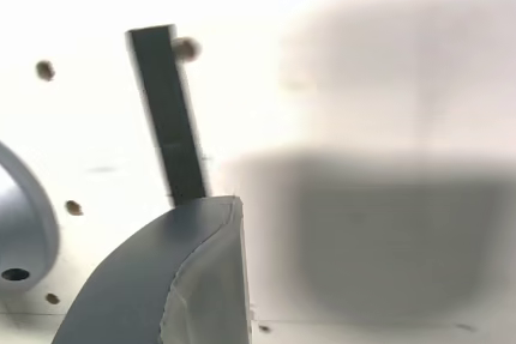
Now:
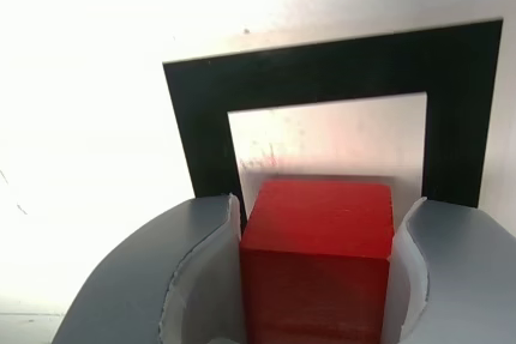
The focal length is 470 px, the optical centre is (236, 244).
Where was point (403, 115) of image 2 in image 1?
out of view
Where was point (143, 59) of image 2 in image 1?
out of view
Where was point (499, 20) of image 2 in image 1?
out of view
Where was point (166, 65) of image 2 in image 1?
out of view
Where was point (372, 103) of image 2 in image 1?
out of view
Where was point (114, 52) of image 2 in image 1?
out of view
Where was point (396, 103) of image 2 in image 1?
out of view
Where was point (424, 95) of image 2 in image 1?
out of view
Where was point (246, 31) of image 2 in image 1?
out of view
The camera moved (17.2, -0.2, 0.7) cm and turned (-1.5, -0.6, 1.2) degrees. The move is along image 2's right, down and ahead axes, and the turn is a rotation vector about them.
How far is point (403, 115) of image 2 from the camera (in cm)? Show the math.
In image 1: out of view, so can't triangulate
Depth by eye ≈ 14.3 cm
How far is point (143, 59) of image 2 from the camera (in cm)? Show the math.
In image 1: out of view, so can't triangulate
Depth by eye ≈ 14.8 cm
